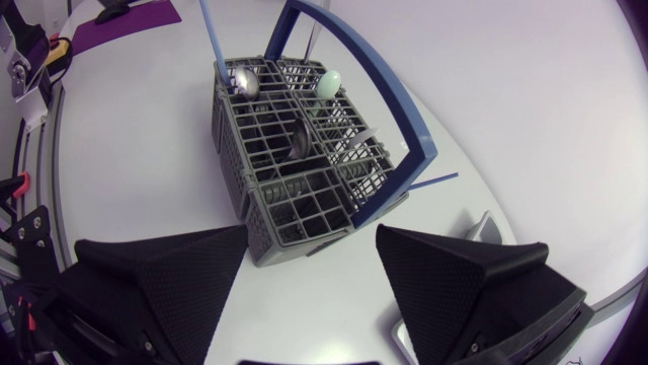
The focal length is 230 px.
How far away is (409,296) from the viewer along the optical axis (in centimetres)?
7.1

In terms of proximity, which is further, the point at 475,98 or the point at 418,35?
the point at 418,35

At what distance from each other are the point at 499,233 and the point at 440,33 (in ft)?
1.869

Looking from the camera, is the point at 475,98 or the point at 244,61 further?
the point at 475,98

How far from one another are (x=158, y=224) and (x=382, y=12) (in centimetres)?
83.2

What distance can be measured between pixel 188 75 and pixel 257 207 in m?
0.339

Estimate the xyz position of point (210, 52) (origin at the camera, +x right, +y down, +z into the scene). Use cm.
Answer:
(-22.6, -25.6, 41.3)

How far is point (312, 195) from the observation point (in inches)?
6.96

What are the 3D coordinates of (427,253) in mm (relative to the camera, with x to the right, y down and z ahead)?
(36, 26, 63)

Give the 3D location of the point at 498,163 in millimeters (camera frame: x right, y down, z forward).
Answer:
(562, -22, 539)

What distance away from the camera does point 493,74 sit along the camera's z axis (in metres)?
0.459

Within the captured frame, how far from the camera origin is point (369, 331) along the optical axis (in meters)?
0.243

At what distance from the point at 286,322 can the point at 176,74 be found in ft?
1.436

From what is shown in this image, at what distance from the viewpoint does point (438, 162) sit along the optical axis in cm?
50.6

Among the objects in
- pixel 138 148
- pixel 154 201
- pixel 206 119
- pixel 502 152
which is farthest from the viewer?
pixel 502 152

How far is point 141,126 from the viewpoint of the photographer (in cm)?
27.0

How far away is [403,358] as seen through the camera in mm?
230

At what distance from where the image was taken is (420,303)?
64 millimetres

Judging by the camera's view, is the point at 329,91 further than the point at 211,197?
No

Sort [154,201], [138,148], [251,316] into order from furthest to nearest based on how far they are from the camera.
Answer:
[138,148] → [154,201] → [251,316]

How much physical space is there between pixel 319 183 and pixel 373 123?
32.9 cm

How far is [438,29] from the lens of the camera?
521mm

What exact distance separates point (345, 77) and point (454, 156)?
0.367 meters
